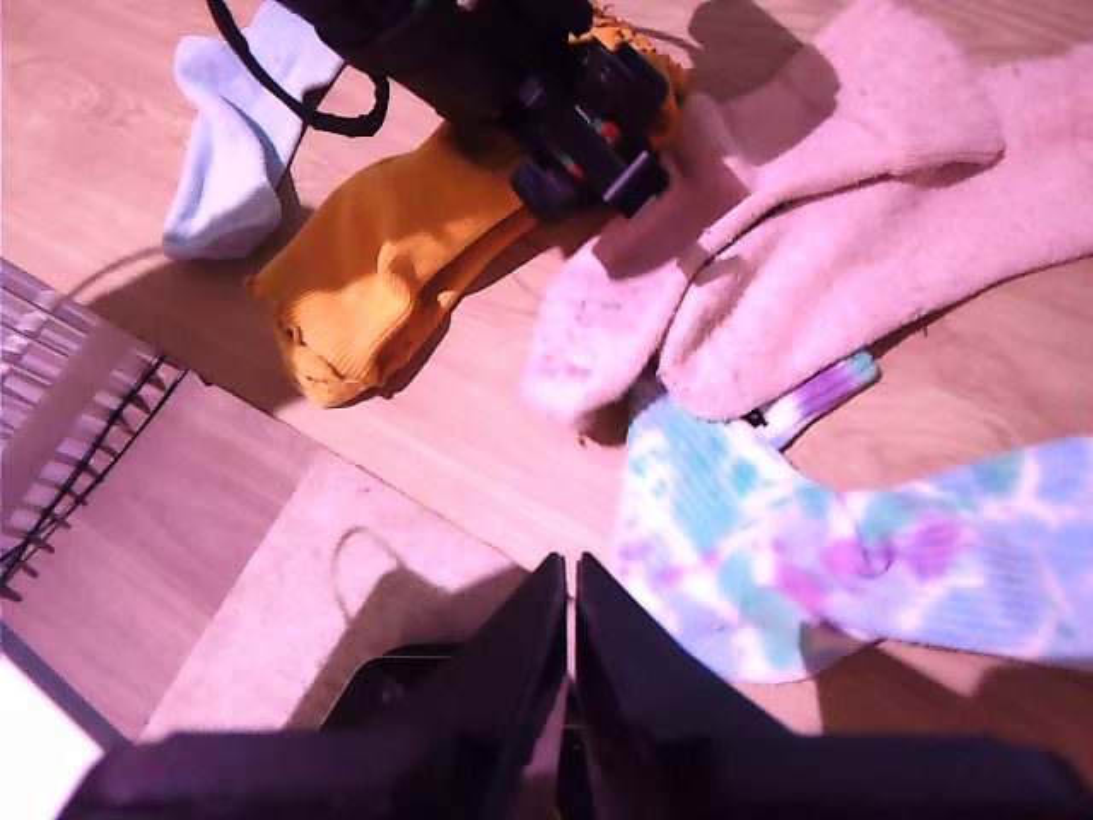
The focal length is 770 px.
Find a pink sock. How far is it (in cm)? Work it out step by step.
Location: (882, 98)
Edge pixels: (536, 324), (959, 53)
Size in pixels = sqrt((959 - 536)^2 + (324 - 53)^2) = 502 px
Actual size ≈ 19.2 cm
Depth = focal length * actual size / size in pixels = 770 * 19.2 / 502 = 29.5 cm
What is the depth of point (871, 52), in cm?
31.2
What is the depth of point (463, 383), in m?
0.329
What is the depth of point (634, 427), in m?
0.286
